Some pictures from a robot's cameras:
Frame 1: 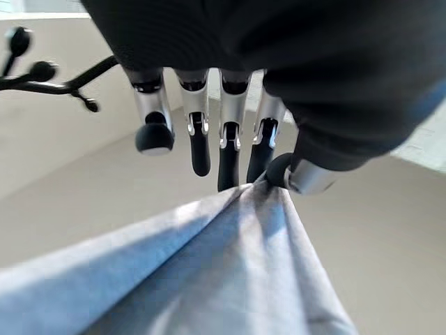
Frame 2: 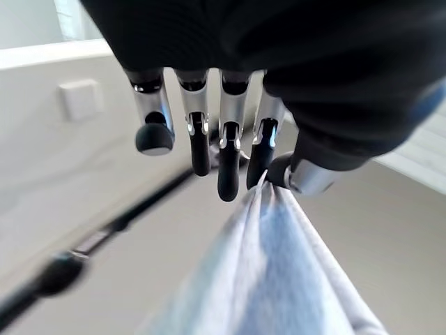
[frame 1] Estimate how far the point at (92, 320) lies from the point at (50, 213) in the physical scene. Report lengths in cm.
60.8
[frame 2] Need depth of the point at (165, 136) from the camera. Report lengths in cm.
11.1
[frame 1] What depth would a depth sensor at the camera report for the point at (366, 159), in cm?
7.6
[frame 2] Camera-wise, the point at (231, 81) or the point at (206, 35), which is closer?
point at (206, 35)
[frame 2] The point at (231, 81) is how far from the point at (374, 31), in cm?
9.2
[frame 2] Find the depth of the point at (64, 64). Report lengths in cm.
48.9
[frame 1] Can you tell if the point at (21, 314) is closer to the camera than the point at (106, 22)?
no
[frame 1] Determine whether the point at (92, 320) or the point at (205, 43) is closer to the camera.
point at (205, 43)
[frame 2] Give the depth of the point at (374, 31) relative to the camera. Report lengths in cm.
4.4
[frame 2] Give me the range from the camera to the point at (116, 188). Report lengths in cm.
74.6
